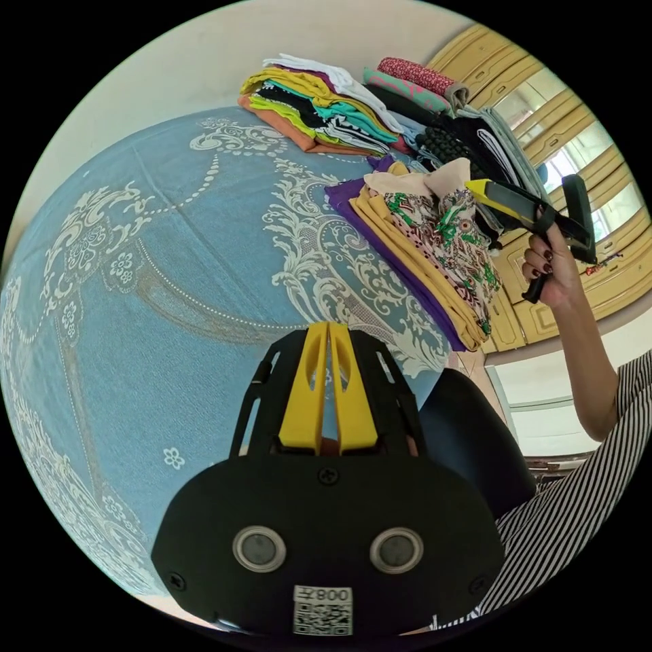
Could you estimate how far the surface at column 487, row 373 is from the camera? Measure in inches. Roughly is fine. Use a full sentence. In camera coordinates, the surface at column 487, row 373 has a depth of 58 inches.
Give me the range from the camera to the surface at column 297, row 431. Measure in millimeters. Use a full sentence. In camera coordinates, the surface at column 297, row 431 has a depth of 64 millimeters.
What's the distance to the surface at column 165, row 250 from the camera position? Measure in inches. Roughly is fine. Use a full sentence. The depth of the surface at column 165, row 250 is 7 inches.
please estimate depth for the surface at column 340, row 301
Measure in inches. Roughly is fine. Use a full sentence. From where the picture was taken, the surface at column 340, row 301 is about 10 inches away.
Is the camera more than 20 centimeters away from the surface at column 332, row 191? Yes.
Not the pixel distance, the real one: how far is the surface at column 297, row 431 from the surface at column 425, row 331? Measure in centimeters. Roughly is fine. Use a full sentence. The actual distance between the surface at column 297, row 431 and the surface at column 425, row 331 is close to 29 centimeters.
